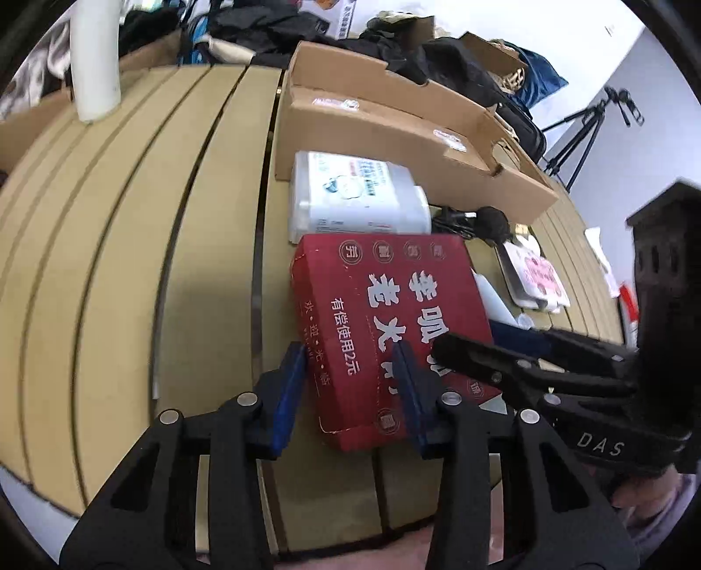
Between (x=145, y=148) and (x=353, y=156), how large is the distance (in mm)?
190

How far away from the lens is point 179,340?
123 millimetres

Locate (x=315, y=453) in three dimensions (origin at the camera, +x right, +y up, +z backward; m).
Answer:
(-0.017, -0.090, -0.119)

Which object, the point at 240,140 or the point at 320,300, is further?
the point at 240,140

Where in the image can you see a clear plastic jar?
(355,197)

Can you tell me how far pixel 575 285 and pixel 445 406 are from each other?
15.95 inches

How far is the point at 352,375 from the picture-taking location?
0.112m

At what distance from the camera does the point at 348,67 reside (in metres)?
0.274

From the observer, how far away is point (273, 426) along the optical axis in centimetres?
6.9

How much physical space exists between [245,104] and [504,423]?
341 millimetres

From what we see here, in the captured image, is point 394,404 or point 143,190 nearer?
point 394,404

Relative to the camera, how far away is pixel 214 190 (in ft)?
0.571

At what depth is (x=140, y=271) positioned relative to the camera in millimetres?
130

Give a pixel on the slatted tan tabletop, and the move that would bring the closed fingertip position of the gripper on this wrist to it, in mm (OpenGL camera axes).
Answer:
[132, 263], offset (-136, 45, 2)

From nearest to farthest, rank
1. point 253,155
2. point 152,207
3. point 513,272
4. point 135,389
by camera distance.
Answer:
point 135,389
point 152,207
point 253,155
point 513,272

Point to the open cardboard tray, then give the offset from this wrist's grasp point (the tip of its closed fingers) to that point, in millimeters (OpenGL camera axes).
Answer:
(394,127), offset (33, 144, -39)

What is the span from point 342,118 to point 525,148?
0.612 m

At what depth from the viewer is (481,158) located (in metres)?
0.352

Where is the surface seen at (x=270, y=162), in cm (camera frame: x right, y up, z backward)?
(-6.5, 9.9, -20.5)

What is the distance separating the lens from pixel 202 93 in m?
0.232
